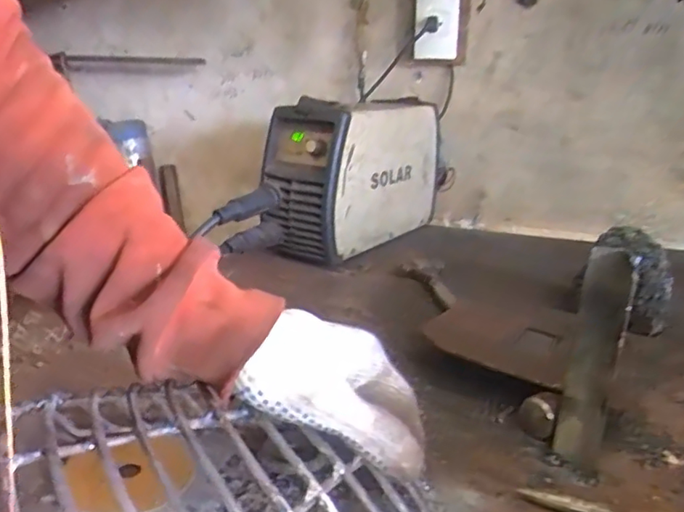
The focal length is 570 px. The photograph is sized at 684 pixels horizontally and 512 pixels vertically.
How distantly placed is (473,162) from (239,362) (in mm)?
800

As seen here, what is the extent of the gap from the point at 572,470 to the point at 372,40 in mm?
790

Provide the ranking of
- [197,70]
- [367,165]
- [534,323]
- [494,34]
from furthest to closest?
[197,70] → [494,34] → [367,165] → [534,323]

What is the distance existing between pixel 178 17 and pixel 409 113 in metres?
0.506

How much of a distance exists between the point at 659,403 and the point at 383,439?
33.0cm

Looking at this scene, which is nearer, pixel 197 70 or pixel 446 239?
pixel 446 239

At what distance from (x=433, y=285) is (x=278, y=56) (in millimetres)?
611

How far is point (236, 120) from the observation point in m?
1.129

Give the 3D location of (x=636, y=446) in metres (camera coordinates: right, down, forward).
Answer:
(0.232, 0.150, 0.445)

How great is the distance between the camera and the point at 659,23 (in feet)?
2.704

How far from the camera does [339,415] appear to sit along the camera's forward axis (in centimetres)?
29.8

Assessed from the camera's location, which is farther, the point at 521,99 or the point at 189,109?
the point at 189,109

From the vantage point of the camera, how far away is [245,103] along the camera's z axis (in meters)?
1.118

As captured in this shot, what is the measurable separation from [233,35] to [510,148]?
0.562 metres

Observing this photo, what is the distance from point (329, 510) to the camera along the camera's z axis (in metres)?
0.278

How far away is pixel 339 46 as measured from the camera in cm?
102.1

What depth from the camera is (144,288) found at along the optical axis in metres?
0.312

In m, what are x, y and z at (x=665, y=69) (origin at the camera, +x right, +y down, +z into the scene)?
(0.484, -0.279, 0.847)

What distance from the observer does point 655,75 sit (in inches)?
33.35

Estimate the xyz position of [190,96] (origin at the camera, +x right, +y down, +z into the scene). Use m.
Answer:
(-0.302, -0.318, 1.128)

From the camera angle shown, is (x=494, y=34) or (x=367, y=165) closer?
(x=367, y=165)

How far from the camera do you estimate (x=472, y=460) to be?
1.403 feet

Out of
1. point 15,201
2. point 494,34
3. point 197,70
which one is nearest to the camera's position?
point 15,201
